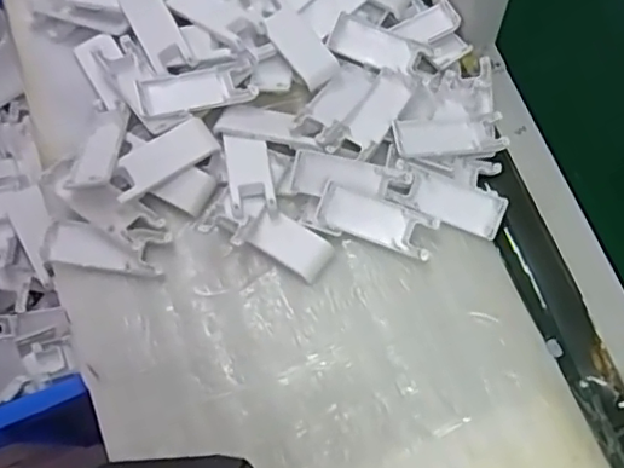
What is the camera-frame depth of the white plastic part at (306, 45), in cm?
64.8
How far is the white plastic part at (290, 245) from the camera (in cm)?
58.6
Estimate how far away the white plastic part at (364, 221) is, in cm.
60.3
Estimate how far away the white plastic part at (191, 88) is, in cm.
61.8
